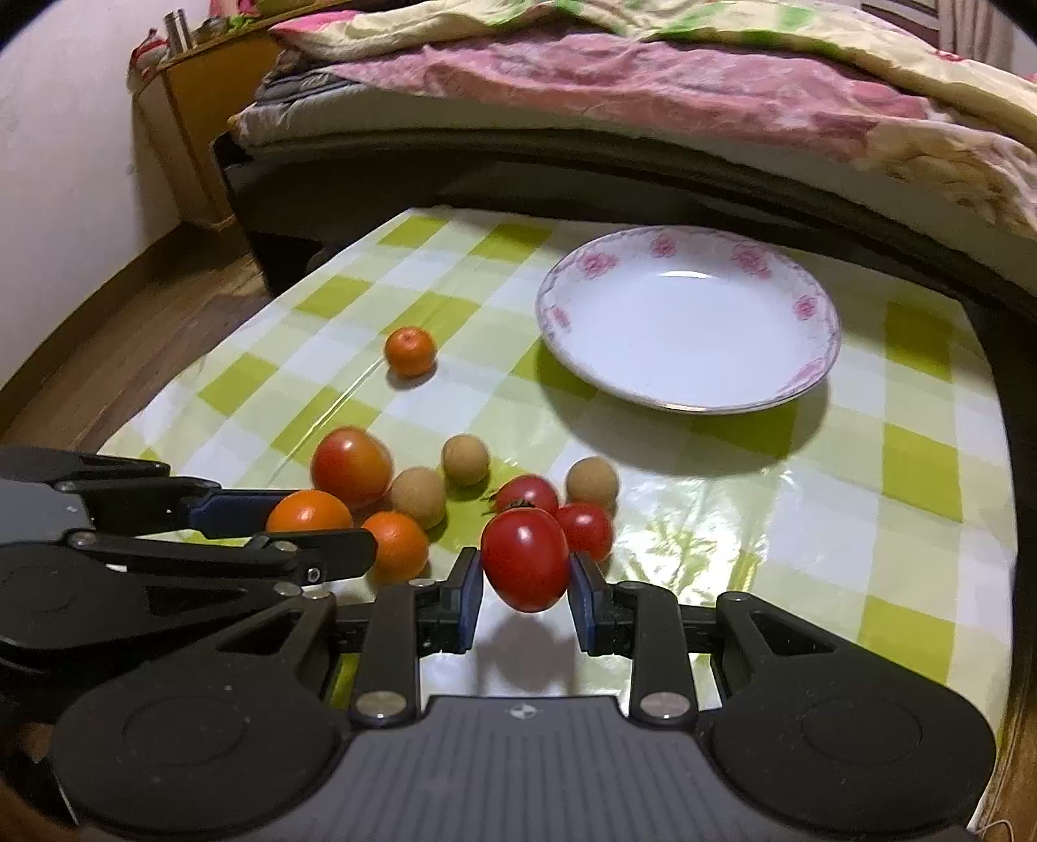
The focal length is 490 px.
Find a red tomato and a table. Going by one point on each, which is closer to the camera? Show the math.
Red tomato: pixel (525, 559), depth: about 12.9 cm
Table: pixel (921, 467), depth: about 19.9 cm
Compare the depths: 12.9 < 19.9
Closer to the camera: red tomato
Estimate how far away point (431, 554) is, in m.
0.220
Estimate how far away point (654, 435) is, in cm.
24.3
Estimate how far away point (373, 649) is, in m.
0.071
